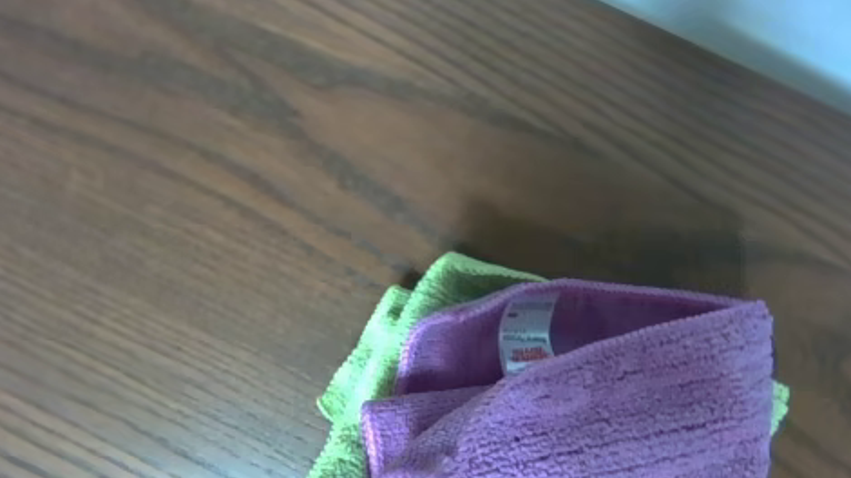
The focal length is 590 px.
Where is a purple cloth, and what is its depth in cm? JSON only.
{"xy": [544, 466], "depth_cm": 18.1}
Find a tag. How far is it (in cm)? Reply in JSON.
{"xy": [524, 328], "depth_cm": 22.6}
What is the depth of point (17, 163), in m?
0.266
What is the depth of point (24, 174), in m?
0.266
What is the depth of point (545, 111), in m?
0.263
